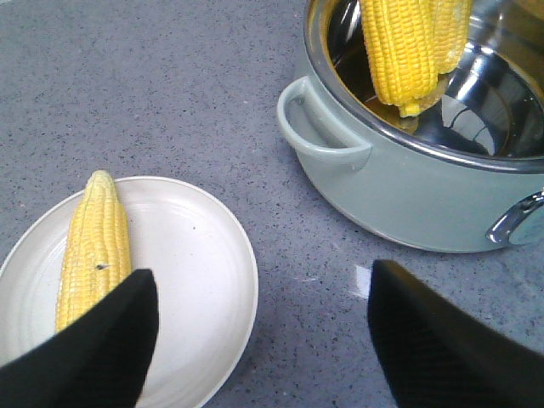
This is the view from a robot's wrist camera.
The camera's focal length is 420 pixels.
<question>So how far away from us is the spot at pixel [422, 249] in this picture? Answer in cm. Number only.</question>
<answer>32.5</answer>
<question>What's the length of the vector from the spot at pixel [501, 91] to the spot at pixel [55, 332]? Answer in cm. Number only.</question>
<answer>41.4</answer>
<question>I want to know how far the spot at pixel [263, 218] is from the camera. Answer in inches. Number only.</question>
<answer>14.7</answer>
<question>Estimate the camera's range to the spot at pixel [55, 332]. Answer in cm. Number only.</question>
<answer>28.1</answer>
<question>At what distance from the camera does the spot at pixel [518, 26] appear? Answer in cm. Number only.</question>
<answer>36.7</answer>
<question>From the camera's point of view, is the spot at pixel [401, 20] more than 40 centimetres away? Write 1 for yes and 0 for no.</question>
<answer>0</answer>
